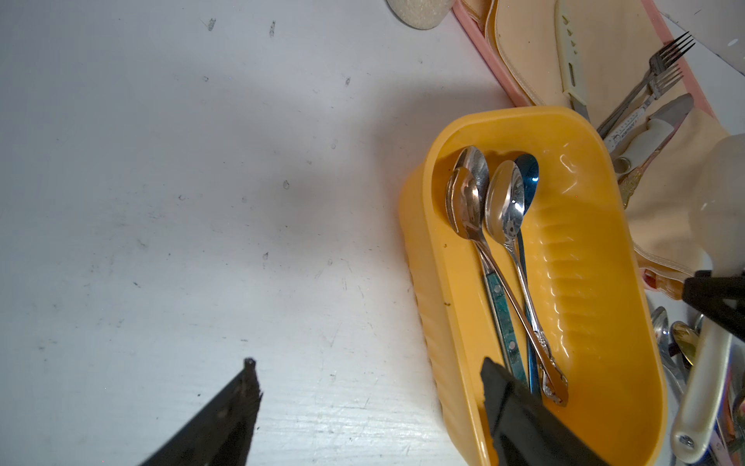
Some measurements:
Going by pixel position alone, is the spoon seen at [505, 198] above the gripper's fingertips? yes
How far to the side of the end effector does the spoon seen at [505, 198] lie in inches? 4.2 right
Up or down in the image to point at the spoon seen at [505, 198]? up
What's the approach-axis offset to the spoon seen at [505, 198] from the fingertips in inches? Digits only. 5.1
